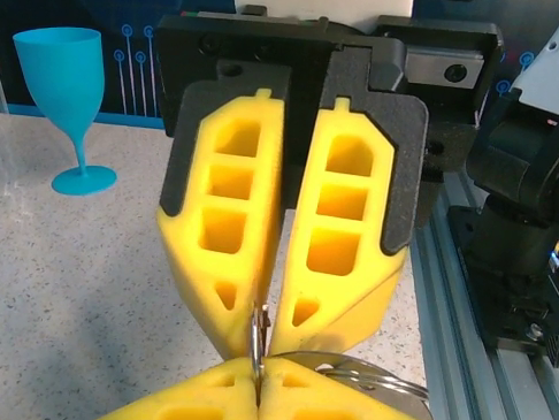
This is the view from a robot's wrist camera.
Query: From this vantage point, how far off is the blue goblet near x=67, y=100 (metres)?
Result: 0.445 m
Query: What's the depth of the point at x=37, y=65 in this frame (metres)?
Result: 0.418 m
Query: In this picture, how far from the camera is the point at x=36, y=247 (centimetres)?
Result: 41.0 cm
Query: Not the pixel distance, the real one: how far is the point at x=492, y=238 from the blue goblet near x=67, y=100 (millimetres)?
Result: 423 mm
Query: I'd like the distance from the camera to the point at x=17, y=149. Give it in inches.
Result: 23.6 in
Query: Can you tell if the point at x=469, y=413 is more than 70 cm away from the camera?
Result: no
